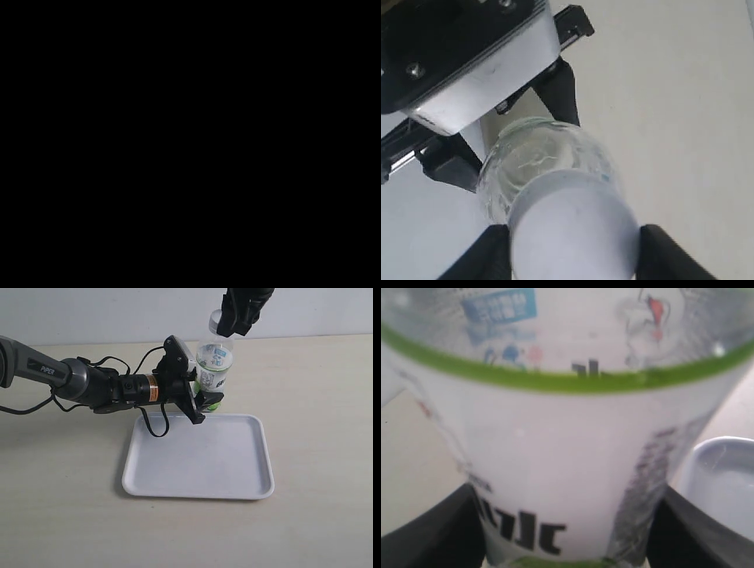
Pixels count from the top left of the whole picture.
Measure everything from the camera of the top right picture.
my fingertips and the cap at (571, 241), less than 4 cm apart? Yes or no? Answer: yes
